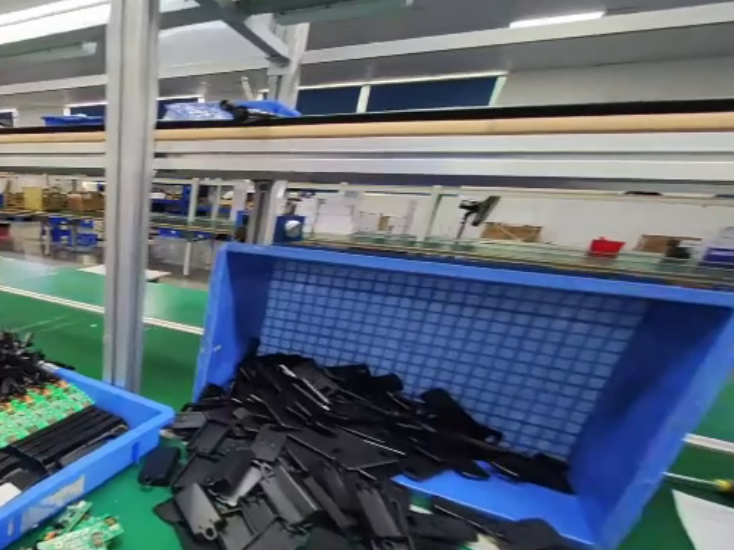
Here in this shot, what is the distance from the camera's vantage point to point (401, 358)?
747 millimetres

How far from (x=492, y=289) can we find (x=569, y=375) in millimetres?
170

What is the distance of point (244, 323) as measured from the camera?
0.695 m

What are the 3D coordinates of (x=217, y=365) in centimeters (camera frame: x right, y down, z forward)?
(-19.6, 16.8, 62.5)

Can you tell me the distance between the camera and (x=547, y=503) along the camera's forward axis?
2.051ft

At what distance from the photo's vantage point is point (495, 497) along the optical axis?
60.7cm

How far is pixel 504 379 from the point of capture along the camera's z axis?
734 millimetres

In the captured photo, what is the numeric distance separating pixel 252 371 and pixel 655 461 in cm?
42.8

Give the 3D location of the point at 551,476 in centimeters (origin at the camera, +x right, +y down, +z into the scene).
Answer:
(21.2, 33.3, 68.5)

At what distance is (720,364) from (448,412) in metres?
0.322

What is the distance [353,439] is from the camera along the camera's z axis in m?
0.603

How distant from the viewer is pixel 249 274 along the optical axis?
0.657 m

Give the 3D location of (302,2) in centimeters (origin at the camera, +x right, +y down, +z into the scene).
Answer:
(-8.6, -45.3, 64.9)

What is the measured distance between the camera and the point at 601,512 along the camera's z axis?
1.934 feet

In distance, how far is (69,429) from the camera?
480 mm
